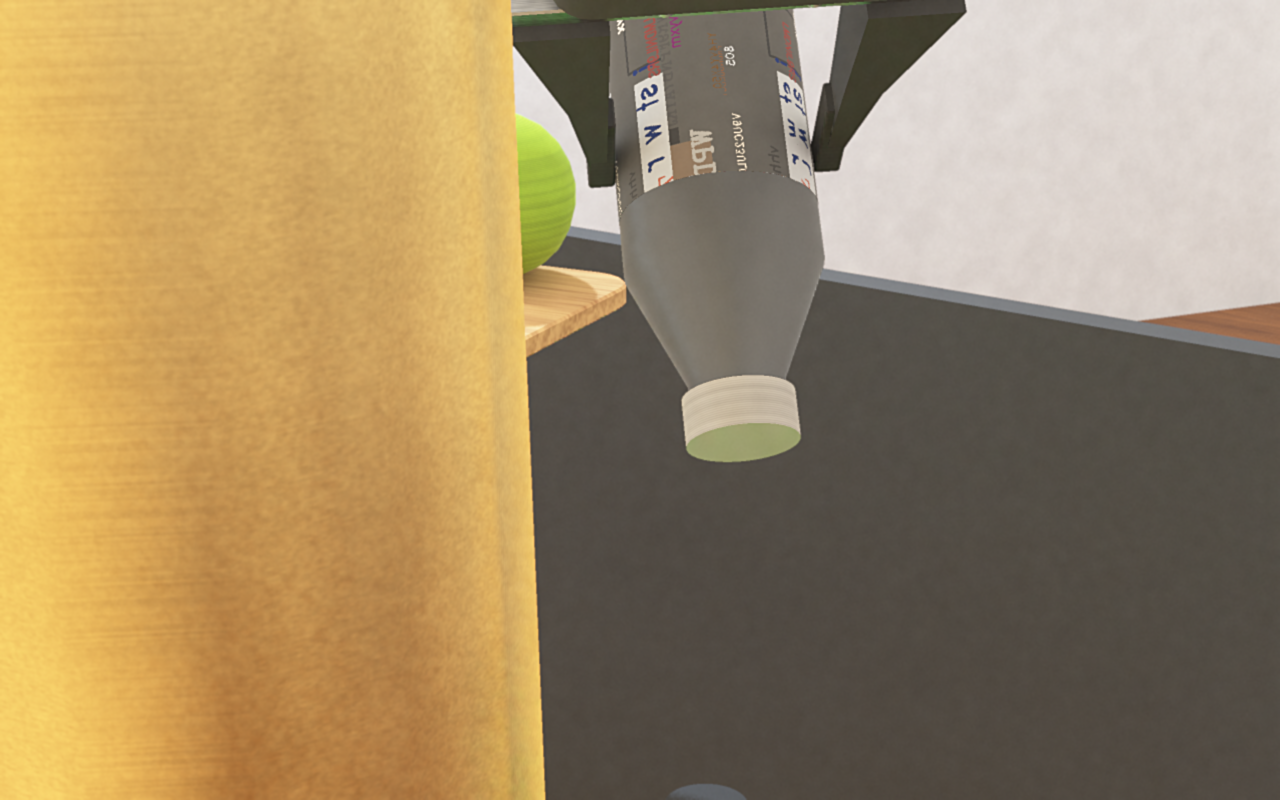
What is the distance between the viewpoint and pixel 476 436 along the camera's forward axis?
237 mm

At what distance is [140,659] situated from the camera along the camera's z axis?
0.731ft

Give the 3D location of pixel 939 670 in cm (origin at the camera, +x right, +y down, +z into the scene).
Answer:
(15.1, 13.6, 102.7)

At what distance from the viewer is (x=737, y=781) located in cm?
112.6

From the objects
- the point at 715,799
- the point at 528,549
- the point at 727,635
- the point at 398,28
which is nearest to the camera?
the point at 398,28

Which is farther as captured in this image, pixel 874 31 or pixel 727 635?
pixel 727 635

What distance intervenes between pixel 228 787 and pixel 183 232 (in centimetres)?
6.5

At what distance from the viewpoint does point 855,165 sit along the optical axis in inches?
168.94

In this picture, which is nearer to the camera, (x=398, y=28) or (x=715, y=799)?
(x=398, y=28)

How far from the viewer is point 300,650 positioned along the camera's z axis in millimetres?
227

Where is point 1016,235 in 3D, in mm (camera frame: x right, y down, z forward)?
(830, -363, 4505)

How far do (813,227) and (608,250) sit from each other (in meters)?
0.55

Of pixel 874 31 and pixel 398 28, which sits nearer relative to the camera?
pixel 398 28

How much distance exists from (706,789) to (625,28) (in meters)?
0.31

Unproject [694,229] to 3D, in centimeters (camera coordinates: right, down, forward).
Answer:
(1.4, -4.4, 52.6)

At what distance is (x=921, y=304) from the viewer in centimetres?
98.1

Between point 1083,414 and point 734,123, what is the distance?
453 millimetres

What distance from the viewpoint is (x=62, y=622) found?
0.724ft

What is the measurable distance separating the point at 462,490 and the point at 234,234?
1.78 inches

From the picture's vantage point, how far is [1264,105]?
4.68 meters

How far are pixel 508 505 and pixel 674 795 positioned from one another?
509 mm

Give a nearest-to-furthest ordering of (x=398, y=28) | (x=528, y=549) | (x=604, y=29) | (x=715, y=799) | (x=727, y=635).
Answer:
(x=398, y=28)
(x=528, y=549)
(x=604, y=29)
(x=715, y=799)
(x=727, y=635)

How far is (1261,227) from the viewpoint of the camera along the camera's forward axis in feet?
15.67
